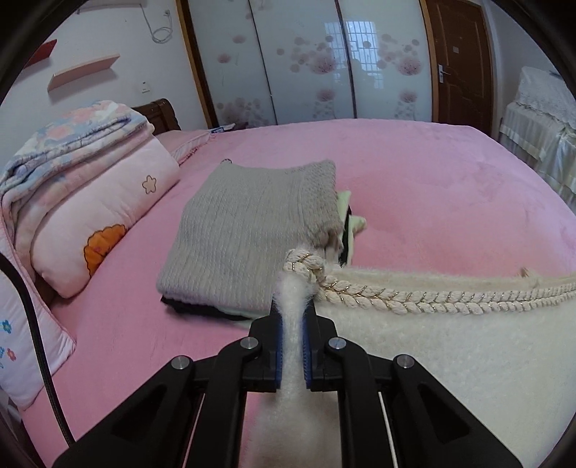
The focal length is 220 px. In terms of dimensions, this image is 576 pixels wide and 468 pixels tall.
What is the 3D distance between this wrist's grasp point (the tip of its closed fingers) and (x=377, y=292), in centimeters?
7.6

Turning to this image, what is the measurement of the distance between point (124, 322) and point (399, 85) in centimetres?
210.2

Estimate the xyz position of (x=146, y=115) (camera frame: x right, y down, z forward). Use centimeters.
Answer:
(-94.1, -86.5, 107.8)

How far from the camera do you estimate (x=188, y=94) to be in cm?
152.4

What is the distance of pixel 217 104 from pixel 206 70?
397 millimetres

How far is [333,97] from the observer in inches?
59.65

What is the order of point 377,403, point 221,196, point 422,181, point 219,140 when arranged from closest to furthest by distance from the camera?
point 377,403, point 221,196, point 422,181, point 219,140

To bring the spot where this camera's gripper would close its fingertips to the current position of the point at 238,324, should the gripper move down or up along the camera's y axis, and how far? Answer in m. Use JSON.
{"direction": "down", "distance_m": 0.075}

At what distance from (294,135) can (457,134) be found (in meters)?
0.83

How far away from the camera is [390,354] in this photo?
0.12 meters

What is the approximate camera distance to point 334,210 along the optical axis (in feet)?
0.92

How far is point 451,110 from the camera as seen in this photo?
1.60m

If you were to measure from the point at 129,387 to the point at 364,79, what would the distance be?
207.8cm

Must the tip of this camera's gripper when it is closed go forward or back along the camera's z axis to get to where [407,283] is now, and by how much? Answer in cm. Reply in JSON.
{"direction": "forward", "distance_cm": 2.6}

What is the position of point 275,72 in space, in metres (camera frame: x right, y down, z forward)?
(-0.095, -1.451, 1.464)

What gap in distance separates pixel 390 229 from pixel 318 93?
1689 mm

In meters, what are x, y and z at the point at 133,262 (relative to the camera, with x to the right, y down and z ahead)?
(-0.361, 0.043, 0.431)

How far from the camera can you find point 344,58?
1244 millimetres

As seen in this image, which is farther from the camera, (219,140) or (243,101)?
(243,101)

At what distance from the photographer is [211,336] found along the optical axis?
0.901 feet

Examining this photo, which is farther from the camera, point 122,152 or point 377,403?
point 122,152

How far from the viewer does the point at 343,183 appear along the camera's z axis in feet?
1.71

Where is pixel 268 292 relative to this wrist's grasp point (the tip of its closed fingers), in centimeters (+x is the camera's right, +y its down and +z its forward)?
(-2.0, 2.0, 11.6)

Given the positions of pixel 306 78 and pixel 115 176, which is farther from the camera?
pixel 306 78

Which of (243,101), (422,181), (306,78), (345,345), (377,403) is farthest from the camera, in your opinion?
(243,101)

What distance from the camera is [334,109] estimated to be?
1589 mm

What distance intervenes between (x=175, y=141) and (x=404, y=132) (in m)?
1.18
